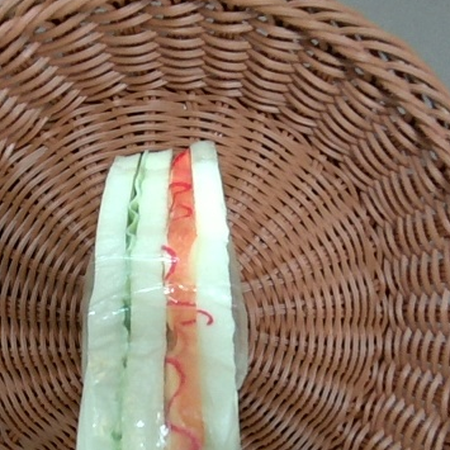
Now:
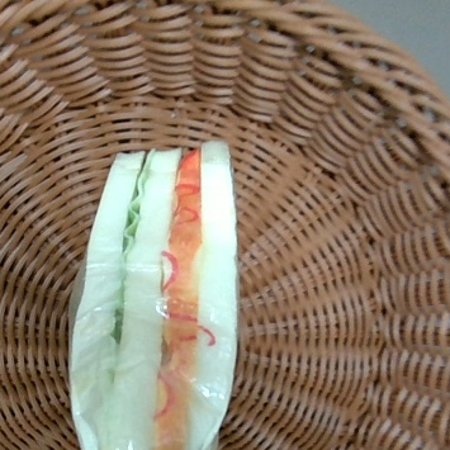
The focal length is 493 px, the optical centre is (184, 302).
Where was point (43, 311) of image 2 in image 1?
[64, 295]
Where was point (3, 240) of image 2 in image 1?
[25, 228]
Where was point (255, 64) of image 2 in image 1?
[263, 57]
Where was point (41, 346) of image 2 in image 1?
[62, 329]
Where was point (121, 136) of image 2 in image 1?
[135, 128]
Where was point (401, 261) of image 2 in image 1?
[403, 243]
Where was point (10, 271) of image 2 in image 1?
[32, 258]
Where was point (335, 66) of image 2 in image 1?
[338, 58]
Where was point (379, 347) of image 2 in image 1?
[383, 327]
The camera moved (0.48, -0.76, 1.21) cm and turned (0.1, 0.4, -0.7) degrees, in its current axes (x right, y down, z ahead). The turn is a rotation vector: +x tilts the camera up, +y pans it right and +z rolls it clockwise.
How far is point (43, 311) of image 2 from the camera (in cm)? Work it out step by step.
In image 1: (64, 295)
Lens distortion: small
Without the rotation = (64, 295) rotated by (-0.1, -0.4, 0.7) degrees = (60, 294)
Shift in x = 60 - 43 = 17 px
Pixels from centre = 60 - 184 = -124 px
Depth = (focal length * move right - pixels from centre * move ahead) / shift = (493 * 0.48 - (-124) * 1.21) / 17 = (236.64 - (-150.04)) / 17 = 386.68 / 17 = 22.7 cm
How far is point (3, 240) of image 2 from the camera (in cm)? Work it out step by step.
In image 1: (25, 228)
Lens distortion: small
Without the rotation = (25, 228) rotated by (-0.1, -0.4, 0.7) degrees = (22, 227)
Shift in x = 22 - 3 = 19 px
Pixels from centre = 22 - 184 = -162 px
Depth = (focal length * move right - pixels from centre * move ahead) / shift = (493 * 0.48 - (-162) * 1.21) / 19 = (236.64 - (-196.02)) / 19 = 432.66 / 19 = 22.8 cm
